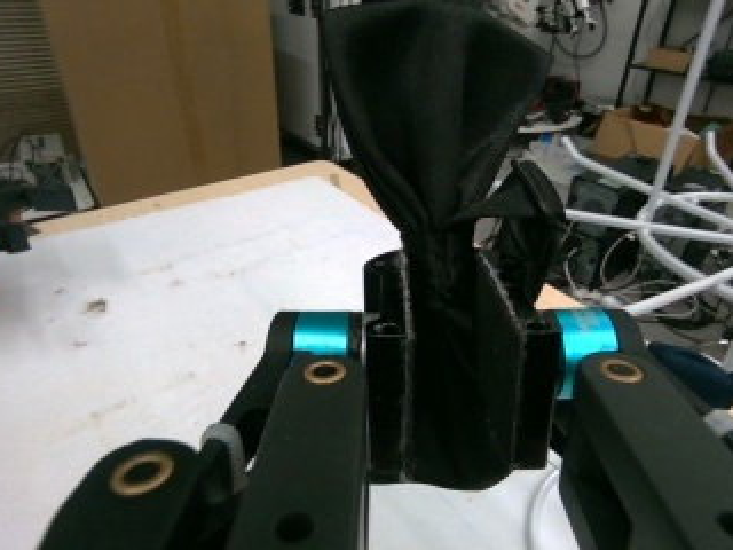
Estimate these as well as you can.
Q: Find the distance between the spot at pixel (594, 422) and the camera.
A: 65 millimeters, roughly.
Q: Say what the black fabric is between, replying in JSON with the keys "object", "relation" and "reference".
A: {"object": "black fabric", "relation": "between", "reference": "gripper jaws"}
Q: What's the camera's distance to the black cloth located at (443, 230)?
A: 98 millimeters or so.
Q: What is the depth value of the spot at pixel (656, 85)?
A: Depth: 2752 millimeters.
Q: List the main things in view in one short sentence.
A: A gripper holding black fabric, a table with a white top, cardboard boxes, a white metal frame and cables are in view.
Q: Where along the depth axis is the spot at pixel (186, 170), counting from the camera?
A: Somewhere near 1967 millimeters.
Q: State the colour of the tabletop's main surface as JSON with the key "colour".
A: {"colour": "white"}
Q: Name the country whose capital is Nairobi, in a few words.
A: Kenya
